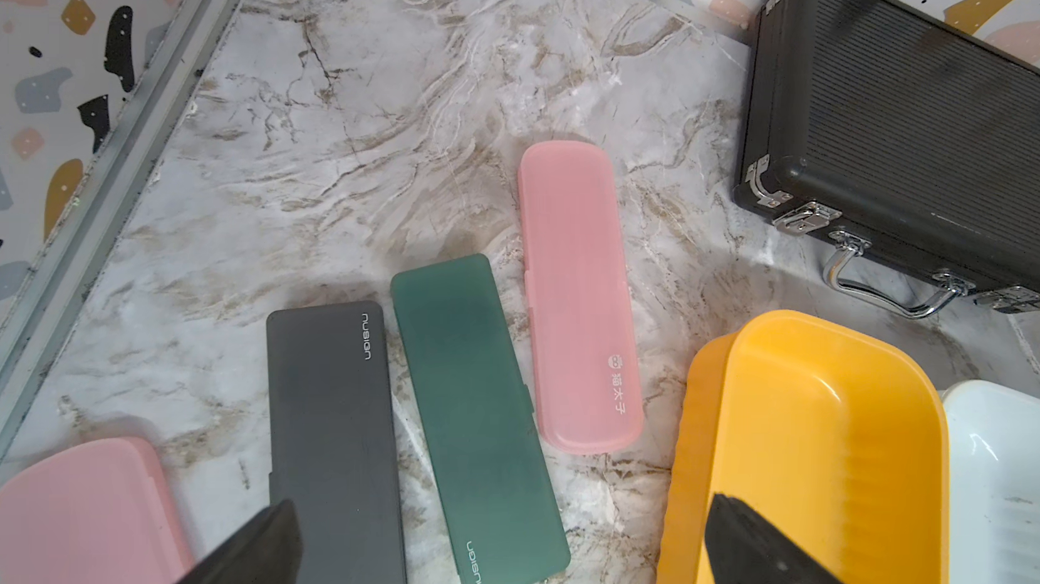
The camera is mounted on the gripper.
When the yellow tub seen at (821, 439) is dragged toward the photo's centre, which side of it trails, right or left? right
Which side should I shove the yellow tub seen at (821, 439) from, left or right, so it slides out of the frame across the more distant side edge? right
